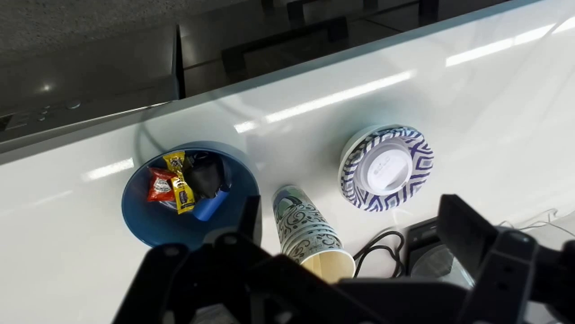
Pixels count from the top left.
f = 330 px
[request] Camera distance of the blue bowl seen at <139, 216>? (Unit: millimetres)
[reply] Approximately 445mm
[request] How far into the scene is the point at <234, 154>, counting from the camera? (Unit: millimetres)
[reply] Approximately 494mm
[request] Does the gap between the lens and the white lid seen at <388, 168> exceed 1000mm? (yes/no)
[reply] No
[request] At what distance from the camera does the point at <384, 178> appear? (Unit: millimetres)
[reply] Approximately 512mm
